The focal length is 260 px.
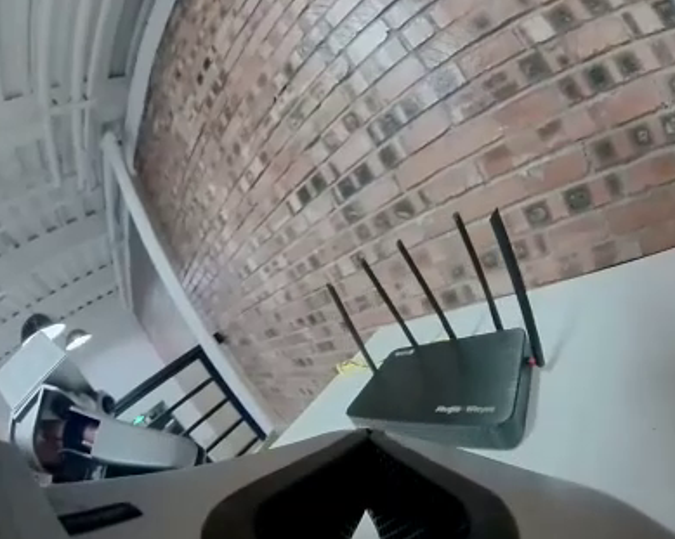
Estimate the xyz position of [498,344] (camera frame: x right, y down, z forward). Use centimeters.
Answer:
(22.2, 10.2, 31.1)

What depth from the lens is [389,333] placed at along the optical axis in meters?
0.70

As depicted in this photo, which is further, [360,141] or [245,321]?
[245,321]

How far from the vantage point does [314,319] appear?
99.2 cm

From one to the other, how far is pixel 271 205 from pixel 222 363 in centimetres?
115.2

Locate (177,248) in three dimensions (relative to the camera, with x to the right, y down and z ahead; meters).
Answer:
(-1.087, -0.153, 1.690)

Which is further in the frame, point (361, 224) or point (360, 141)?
point (361, 224)

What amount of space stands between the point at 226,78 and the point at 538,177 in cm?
100.7

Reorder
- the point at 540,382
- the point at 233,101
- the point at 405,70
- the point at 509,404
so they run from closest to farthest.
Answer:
the point at 509,404 → the point at 540,382 → the point at 405,70 → the point at 233,101

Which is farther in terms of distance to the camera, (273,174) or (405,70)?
(273,174)

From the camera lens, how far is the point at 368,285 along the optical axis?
75.6cm

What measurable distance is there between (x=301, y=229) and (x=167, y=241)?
1469mm

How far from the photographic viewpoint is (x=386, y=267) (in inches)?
27.46

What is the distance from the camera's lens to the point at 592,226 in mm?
354

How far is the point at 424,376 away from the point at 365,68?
0.65 meters

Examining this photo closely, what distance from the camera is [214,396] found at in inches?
66.07

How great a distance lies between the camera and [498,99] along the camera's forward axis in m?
0.39

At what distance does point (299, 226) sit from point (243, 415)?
58.45 inches

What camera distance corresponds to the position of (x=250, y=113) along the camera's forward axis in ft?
2.62

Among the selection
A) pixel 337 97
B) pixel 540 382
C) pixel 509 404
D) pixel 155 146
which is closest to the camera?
pixel 509 404

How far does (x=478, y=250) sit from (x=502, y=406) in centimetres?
38.5

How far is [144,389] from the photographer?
1.39 m

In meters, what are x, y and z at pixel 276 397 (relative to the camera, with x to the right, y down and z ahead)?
(-0.424, 0.851, 1.639)
